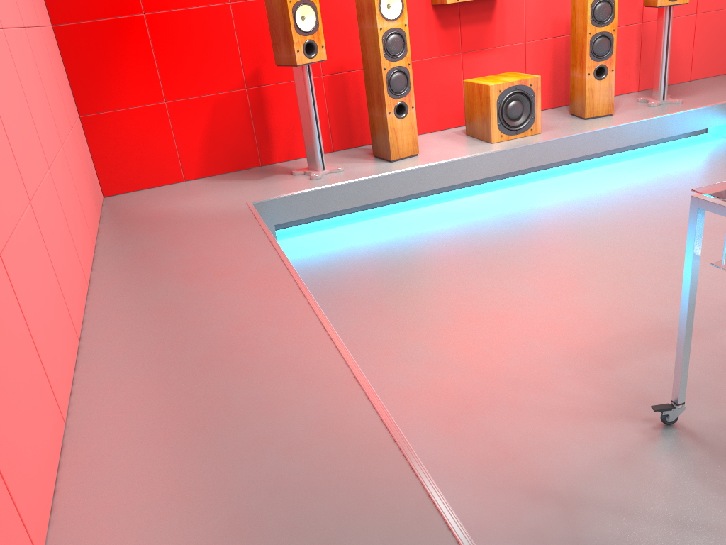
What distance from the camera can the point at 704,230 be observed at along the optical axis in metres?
2.96

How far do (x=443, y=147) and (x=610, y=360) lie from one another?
2.24 m

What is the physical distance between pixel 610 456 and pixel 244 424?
98cm

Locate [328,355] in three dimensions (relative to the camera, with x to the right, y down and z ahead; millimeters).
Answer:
(-102, 246, 1869)

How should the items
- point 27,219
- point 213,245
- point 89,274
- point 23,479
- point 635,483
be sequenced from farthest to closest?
point 213,245 → point 89,274 → point 27,219 → point 635,483 → point 23,479

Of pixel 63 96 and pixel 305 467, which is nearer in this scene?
pixel 305 467

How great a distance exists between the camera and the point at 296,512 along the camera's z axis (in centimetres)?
131

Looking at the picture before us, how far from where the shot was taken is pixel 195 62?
3.80m

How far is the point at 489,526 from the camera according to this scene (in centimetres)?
153

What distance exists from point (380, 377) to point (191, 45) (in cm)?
258

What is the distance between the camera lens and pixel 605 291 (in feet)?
8.35

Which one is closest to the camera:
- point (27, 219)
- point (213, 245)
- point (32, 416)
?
point (32, 416)

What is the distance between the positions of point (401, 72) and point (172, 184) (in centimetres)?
159

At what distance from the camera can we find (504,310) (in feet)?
8.20

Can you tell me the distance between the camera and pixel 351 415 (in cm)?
159

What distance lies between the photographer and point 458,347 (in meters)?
2.29

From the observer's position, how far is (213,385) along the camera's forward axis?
5.88 ft

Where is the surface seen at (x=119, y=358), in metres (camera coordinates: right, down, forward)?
(-0.78, 0.27, 2.01)

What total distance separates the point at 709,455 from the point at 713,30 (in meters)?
4.44

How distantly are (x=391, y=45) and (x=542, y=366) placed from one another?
222 cm

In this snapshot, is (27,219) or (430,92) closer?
(27,219)

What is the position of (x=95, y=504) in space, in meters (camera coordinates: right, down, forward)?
(-0.60, 0.52, 1.41)

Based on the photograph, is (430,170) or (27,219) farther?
(430,170)
